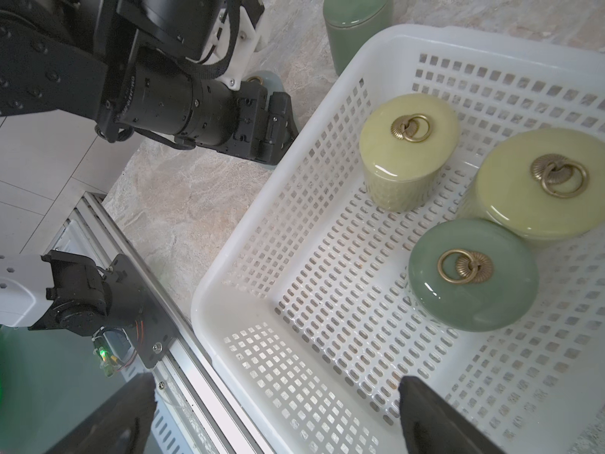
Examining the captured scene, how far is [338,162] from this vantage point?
0.31 m

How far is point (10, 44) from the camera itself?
0.397ft

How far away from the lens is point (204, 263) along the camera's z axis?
39.2 centimetres

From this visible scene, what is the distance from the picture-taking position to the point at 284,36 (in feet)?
1.55

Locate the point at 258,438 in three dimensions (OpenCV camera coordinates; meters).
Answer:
(-0.055, 0.246, 0.303)

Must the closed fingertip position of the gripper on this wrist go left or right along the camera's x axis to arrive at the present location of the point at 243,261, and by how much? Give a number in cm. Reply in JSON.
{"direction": "left", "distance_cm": 5.8}

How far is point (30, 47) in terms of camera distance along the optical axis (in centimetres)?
12.7

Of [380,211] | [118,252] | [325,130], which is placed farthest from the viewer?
[118,252]

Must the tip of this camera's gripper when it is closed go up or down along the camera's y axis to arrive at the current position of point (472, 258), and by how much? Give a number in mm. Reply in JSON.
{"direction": "up", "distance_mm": 33}

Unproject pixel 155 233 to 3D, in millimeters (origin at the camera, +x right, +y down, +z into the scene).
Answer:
(-274, 12, 443)

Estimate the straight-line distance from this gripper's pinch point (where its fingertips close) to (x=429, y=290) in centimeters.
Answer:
15.7

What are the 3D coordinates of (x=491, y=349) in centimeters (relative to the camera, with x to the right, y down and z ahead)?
(16.4, 10.1, 23.8)

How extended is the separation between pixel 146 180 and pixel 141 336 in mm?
285

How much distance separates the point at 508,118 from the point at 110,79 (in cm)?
32.3

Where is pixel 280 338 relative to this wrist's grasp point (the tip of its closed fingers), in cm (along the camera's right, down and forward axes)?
(-2.0, 7.6, 21.9)

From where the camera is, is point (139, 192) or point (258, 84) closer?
point (258, 84)

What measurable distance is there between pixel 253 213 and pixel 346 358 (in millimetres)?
190

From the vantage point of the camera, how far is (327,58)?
0.43 meters

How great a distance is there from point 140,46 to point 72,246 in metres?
0.55

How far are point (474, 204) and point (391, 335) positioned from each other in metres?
0.15

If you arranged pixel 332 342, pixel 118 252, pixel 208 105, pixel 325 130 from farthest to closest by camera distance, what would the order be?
1. pixel 118 252
2. pixel 332 342
3. pixel 325 130
4. pixel 208 105

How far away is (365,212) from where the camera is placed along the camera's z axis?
338 millimetres

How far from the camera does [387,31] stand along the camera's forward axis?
0.26 m

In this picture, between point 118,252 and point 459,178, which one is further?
point 118,252

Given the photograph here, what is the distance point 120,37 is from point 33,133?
47.1 cm

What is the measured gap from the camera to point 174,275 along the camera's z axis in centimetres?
40.4

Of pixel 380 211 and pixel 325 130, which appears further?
pixel 380 211
